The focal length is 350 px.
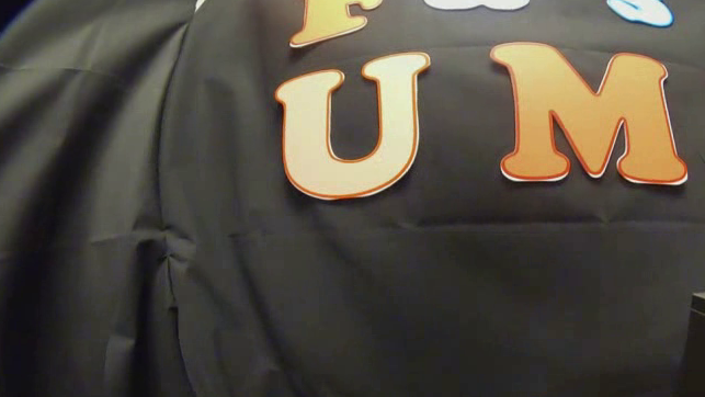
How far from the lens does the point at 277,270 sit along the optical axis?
0.687 metres

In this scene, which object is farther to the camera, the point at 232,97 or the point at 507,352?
the point at 232,97

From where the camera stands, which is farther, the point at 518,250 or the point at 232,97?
the point at 232,97

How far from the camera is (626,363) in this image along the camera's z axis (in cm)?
42.8

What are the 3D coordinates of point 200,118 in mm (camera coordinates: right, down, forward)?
(-367, -229, 761)

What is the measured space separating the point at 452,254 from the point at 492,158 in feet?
0.672

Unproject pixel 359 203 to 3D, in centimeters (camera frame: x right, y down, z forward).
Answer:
(1.2, 1.0, 64.3)

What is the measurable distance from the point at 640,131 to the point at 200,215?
0.894 m

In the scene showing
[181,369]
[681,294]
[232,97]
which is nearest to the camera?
[681,294]

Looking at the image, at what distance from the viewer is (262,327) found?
2.263 feet

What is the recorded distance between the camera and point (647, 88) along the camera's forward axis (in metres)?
0.480

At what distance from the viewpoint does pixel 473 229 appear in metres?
0.568

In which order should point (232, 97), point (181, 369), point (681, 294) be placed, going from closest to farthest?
point (681, 294), point (181, 369), point (232, 97)

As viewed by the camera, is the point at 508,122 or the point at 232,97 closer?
the point at 508,122

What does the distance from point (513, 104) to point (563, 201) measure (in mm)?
218

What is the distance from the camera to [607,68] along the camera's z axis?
51.2 cm

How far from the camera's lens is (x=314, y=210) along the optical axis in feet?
2.209

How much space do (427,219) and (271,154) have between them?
35.6cm

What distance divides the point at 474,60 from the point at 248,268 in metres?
0.649

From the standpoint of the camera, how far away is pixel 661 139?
1.515 feet

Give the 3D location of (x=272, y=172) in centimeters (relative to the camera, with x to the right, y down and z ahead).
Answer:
(-16.5, -6.5, 71.4)

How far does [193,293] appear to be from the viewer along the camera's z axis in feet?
2.192

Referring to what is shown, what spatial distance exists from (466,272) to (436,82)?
15.93 inches
